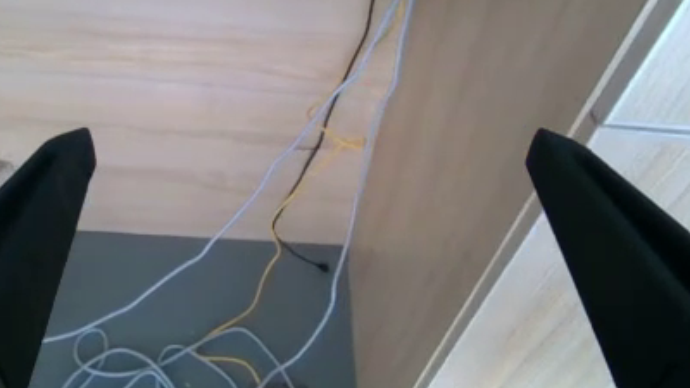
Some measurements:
distance camera to point (135, 235) (mm):
1224
distance camera to point (683, 125) (mm):
411
distance camera to point (219, 373) (mm):
1084
distance camera to point (489, 218) (mm):
586
